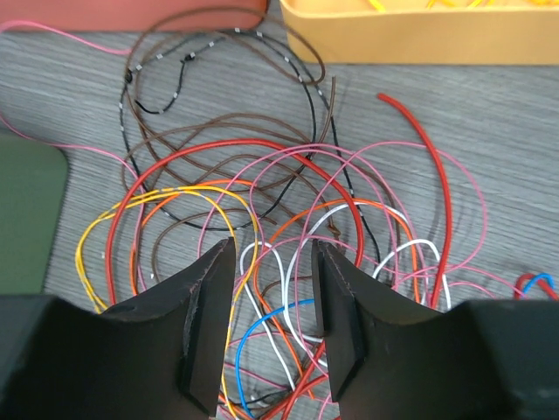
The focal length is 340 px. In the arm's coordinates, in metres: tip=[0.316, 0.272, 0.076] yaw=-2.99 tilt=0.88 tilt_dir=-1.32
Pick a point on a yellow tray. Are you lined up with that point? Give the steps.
Yellow tray: at (513, 31)
Going straight down, the gripper lands at: (286, 240)
Offset right in the image: about 0.103 m
Offset up in the image: about 0.098 m
Image right, in the arm's axes = (cos(yaw), sin(yaw)) = (cos(-2.99), sin(-2.99)) = (-0.989, -0.151)
Image up, in the arm's axes = (-sin(yaw), cos(yaw)) = (0.151, -0.989)
Move = offset right * image right + offset up * image up = 0.103 * (-0.989, -0.151) + 0.098 * (0.151, -0.989) = (-0.087, -0.112) m
Target = tip + move = (0.316, 0.272) + (-0.087, -0.112) = (0.229, 0.160) m
Length of the move = sqrt((-0.087)^2 + (-0.112)^2) = 0.142 m
Lined up (within 0.02 m)? 0.142 >= 0.02, so no
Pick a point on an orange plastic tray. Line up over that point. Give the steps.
Orange plastic tray: at (66, 15)
Going straight down, the gripper lands at: (286, 240)
Offset right in the image: about -0.120 m
Offset up in the image: about 0.123 m
Image right, in the arm's axes = (cos(yaw), sin(yaw)) = (cos(-2.99), sin(-2.99)) = (-0.989, -0.151)
Image up, in the arm's axes = (-sin(yaw), cos(yaw)) = (0.151, -0.989)
Move = offset right * image right + offset up * image up = -0.120 * (-0.989, -0.151) + 0.123 * (0.151, -0.989) = (0.137, -0.104) m
Target = tip + move = (0.316, 0.272) + (0.137, -0.104) = (0.453, 0.168) m
Length of the move = sqrt(0.137^2 + (-0.104)^2) = 0.172 m
Lined up before moving (within 0.02 m)? 0.172 >= 0.02, so no
